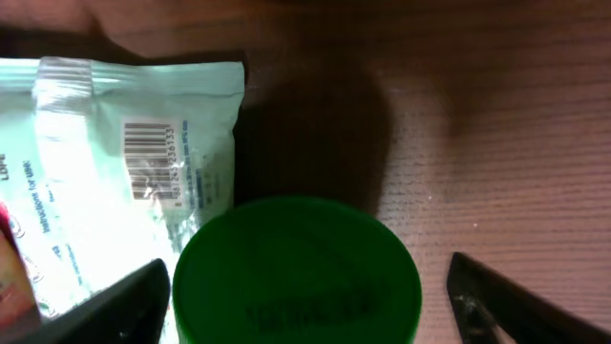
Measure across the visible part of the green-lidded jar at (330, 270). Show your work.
Actual size ≈ 6.1 cm
Edge pixels: (176, 270), (416, 270)
Apparent size = 416 - 176 = 240 px
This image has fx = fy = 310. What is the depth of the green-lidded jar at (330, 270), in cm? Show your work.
Depth = focal length · actual size / apparent size = 310 · 6.1 / 240 = 7.9 cm
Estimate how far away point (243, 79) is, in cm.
9.4
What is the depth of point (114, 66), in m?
0.091
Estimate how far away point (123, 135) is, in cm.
8.7
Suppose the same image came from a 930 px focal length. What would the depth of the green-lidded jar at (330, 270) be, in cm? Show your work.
Depth = focal length · actual size / apparent size = 930 · 6.1 / 240 = 23.6 cm
